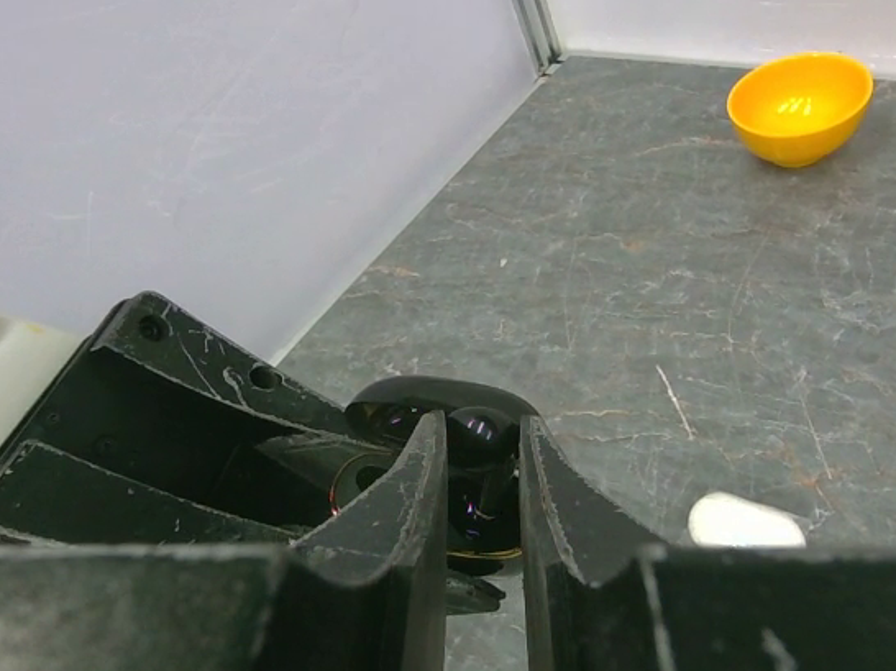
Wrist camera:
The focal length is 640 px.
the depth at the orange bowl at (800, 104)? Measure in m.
Approx. 0.569 m
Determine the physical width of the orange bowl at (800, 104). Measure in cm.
Approx. 11.1 cm
